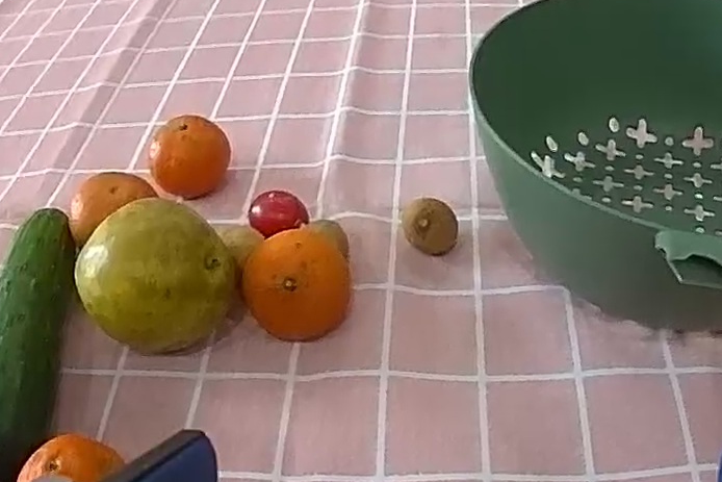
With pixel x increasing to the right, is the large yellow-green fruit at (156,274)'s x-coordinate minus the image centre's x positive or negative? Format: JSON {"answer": "negative"}
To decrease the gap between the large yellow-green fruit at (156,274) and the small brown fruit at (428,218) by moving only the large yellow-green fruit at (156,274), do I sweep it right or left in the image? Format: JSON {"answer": "right"}
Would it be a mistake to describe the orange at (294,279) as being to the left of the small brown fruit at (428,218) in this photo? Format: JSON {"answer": "no"}
